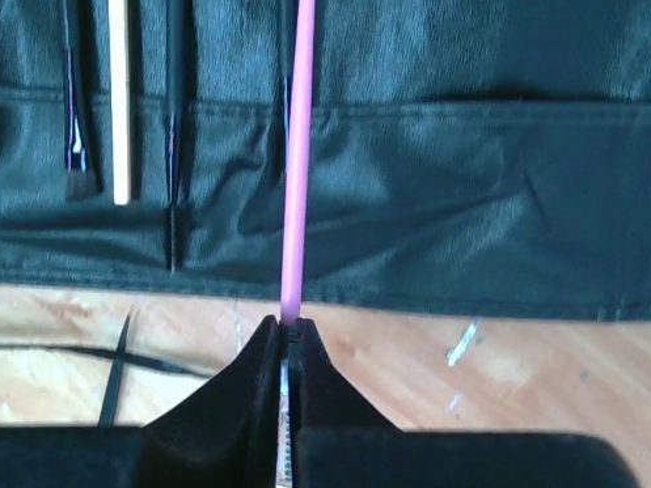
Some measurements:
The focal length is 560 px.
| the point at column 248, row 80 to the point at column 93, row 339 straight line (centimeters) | 12.0 |
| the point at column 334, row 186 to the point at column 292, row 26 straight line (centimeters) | 5.3 |
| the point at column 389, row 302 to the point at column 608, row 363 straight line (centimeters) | 9.4 |
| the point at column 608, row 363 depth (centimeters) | 22.5 |
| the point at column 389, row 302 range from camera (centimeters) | 21.1 |
